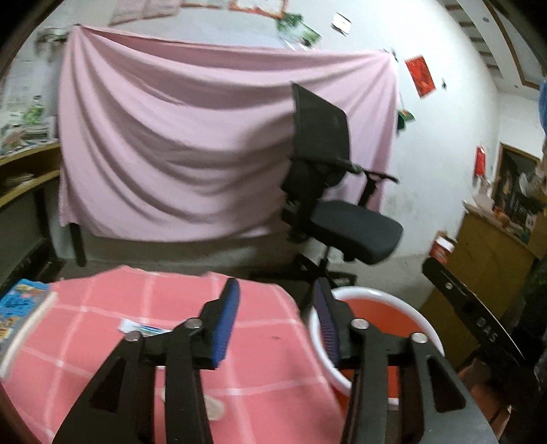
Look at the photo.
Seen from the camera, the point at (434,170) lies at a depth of 1395mm.
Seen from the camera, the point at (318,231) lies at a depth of 662mm.
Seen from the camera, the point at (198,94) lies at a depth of 727mm.
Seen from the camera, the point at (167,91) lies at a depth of 672mm.
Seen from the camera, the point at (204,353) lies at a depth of 62mm.
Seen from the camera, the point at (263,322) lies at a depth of 277mm.
